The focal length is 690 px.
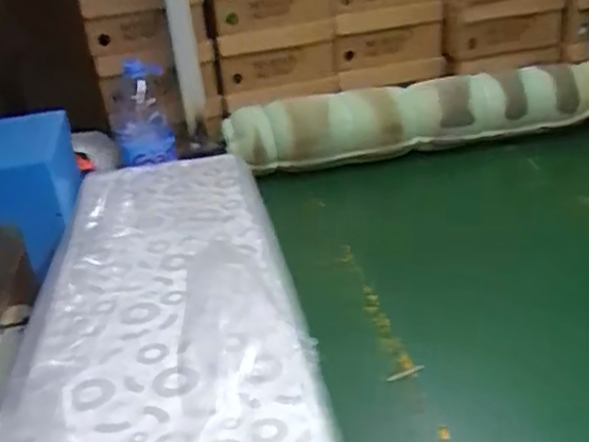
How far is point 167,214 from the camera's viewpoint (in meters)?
1.123

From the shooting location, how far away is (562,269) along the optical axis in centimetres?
115.1

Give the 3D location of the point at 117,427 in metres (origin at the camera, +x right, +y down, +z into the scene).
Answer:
(-0.170, 0.198, 0.662)

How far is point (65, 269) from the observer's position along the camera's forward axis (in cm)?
92.7

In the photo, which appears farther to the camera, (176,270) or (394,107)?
(394,107)

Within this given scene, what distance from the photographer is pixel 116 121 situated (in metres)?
1.267

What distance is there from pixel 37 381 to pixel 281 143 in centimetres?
81.0

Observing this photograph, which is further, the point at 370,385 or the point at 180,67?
the point at 180,67

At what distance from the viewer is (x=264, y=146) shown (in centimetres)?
140.0

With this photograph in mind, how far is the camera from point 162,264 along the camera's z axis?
37.63 inches

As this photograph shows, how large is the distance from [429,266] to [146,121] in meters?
0.563

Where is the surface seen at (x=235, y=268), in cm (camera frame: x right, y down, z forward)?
(-7.8, 6.2, 91.2)

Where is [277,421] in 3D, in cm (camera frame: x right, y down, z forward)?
(-1.6, 19.0, 66.0)

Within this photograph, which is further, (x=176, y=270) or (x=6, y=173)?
(x=6, y=173)

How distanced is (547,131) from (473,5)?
473 mm

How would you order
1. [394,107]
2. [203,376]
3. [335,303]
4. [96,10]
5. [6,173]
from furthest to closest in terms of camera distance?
[96,10], [394,107], [6,173], [335,303], [203,376]

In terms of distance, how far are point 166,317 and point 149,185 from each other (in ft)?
1.424

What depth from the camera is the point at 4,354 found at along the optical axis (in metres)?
1.021

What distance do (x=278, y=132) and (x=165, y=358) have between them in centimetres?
75.8

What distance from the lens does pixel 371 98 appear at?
54.97 inches

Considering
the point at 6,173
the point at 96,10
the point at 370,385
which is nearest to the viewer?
the point at 370,385

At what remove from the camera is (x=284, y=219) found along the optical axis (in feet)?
4.683

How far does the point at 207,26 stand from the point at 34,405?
0.878 meters
